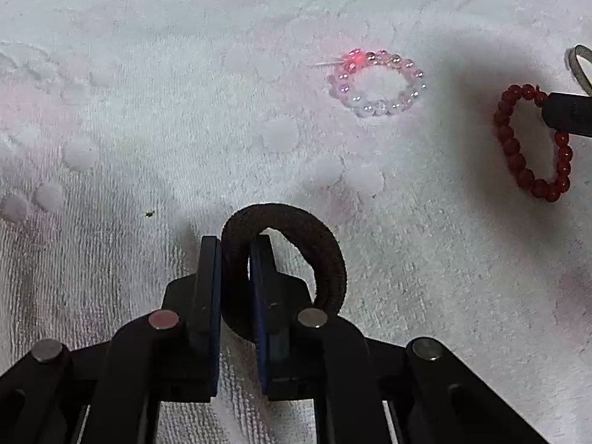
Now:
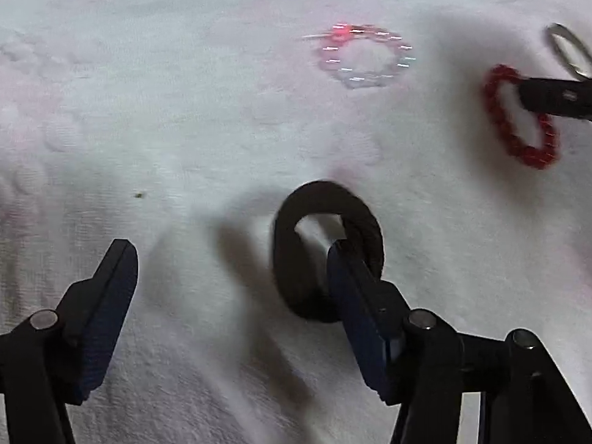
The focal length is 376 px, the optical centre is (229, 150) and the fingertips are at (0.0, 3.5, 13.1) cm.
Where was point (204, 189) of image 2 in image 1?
[212, 214]
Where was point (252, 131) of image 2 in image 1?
[261, 159]
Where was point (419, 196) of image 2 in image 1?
[420, 229]
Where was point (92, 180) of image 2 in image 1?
[107, 200]
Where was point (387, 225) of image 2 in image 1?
[383, 257]
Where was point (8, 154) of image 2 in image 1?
[29, 171]
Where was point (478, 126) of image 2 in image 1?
[487, 157]
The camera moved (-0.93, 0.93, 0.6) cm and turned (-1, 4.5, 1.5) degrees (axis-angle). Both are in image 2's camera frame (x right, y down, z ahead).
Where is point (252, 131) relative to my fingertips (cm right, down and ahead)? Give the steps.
Match in image 1: (261, 159)
Lens distortion: small
Without the rotation = (261, 159) rotated by (1, -4.5, -1.5) degrees = (232, 152)
Shift in y = 152 - 131 = 21 px
Pixels from centre = 152 - 150 = 2 px
Depth = (focal length × move down - pixels from centre × move ahead) / shift = (376 × 0.93 - 2 × 0.6) / 21 = (349.68 - 1.2) / 21 = 348.48 / 21 = 16.6 cm
Right of the camera = (x - centre x) × depth / focal length = (252 - 229) × 16.6 / 376 = 1.0 cm
Down from the camera = (y - centre y) × depth / focal length = (131 - 150) × 16.6 / 376 = -0.8 cm
From the fingertips = (right, down, depth) - fingertips = (1.0, -0.8, 16.6) - (0.0, 3.5, 13.1) = (1.0, -4.3, 3.5) cm
Between the fingers? no
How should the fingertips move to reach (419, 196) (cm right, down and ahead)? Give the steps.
Match in image 1: (420, 229)
Lens distortion: large, but it mostly cancels out here
Without the rotation = (420, 229) rotated by (1, -4.5, -1.5) degrees = (385, 215)
Shift in x = 385 - 419 = -34 px
Pixels from centre = 385 - 229 = 156 px
Depth = (focal length × move right - pixels from centre × move ahead) / shift = (376 × (-0.93) - 156 × 0.6) / (-34) = (-349.68 - 93.6) / (-34) = -443.28 / (-34) = 13.0 cm
Right of the camera ≈ 7.2 cm
Down from the camera ≈ 1.8 cm
From the fingertips = (right, down, depth) - fingertips = (7.2, 1.8, 13.0) - (0.0, 3.5, 13.1) = (7.2, -1.7, -0.1) cm
Between the fingers? no
